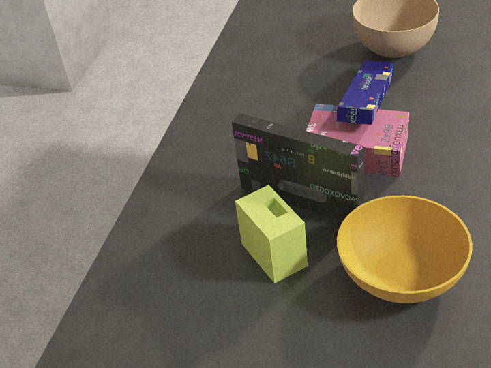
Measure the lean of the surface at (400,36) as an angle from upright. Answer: 2°
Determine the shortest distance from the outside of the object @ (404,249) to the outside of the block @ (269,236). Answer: 3.8 cm
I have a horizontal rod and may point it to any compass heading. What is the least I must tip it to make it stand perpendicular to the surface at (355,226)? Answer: 23°
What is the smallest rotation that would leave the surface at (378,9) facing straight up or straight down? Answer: 72°
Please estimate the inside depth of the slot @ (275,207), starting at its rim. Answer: 1.2 cm
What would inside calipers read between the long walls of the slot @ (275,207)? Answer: 1.6 cm
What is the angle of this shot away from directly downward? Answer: 48°
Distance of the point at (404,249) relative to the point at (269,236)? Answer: 18.4 cm
